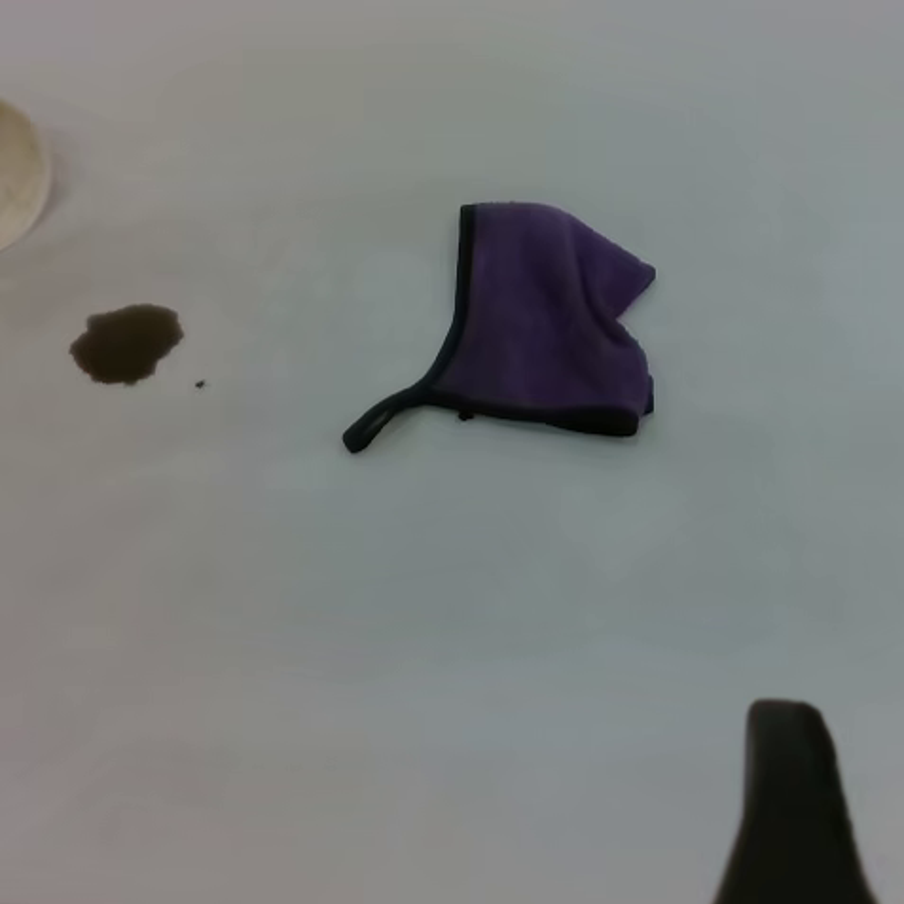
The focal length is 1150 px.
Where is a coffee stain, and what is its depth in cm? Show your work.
Position in the image: (126, 342)
Edges: (74, 360), (182, 331)
Apparent size = sqrt((182 - 74)^2 + (360 - 331)^2) = 112 px
Physical size ≈ 5.3 cm
Depth = focal length * physical size / apparent size = 1150 * 5.3 / 112 = 54.4 cm
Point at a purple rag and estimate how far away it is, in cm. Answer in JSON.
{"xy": [546, 323], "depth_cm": 58.3}
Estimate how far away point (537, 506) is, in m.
0.535
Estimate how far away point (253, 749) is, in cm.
47.6
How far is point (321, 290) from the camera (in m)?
0.603
